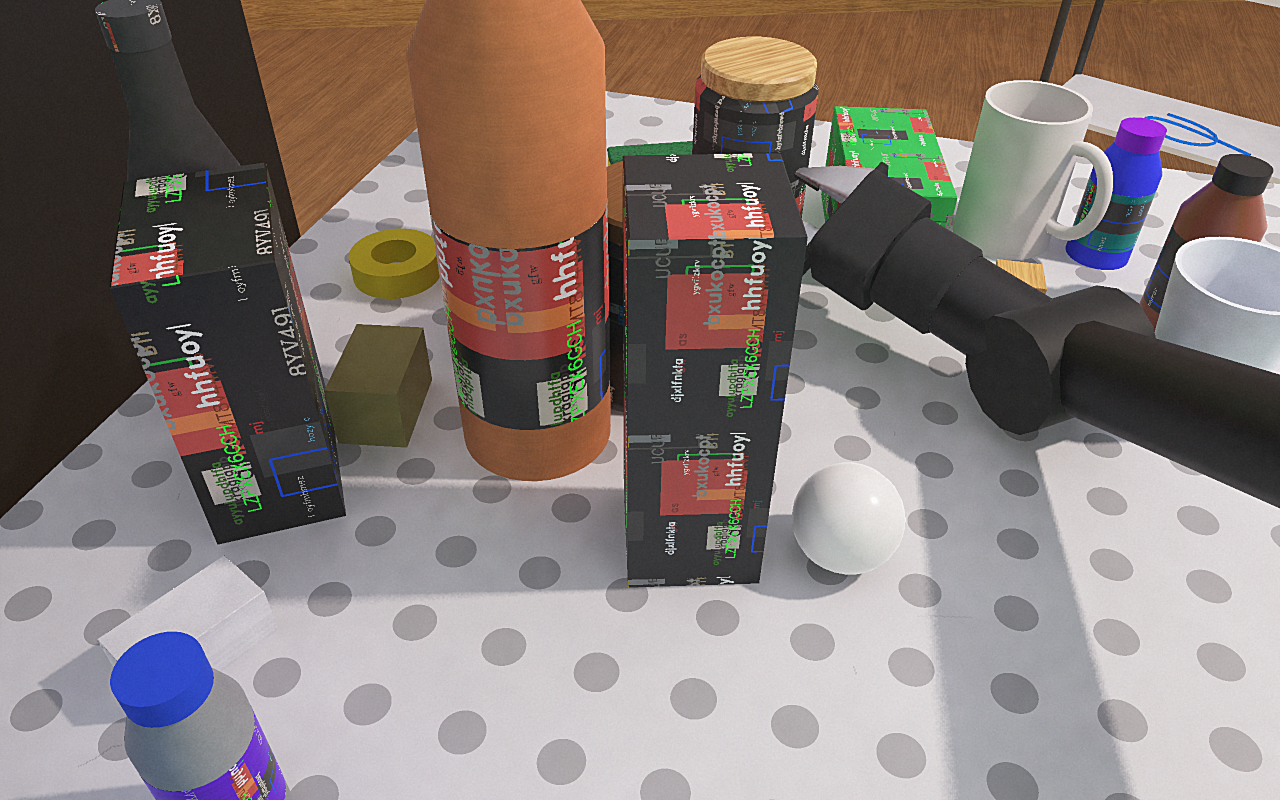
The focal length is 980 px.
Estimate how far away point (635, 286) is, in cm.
37.9
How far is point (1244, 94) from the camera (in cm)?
296.3
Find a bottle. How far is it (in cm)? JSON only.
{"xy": [1126, 196], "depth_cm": 68.6}
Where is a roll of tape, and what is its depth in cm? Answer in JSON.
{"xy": [393, 251], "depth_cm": 72.0}
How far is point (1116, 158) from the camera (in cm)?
68.2
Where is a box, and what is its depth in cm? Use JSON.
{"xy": [228, 347], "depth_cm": 44.8}
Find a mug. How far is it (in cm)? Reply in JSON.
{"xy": [1028, 170], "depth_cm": 68.8}
